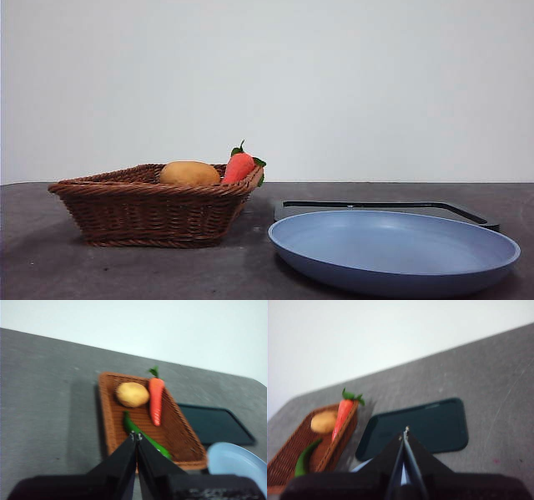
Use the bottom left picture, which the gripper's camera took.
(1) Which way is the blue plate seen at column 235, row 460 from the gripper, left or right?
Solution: For the blue plate seen at column 235, row 460, it's right.
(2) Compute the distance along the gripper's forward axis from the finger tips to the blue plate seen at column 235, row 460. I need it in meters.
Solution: I'd say 0.276m.
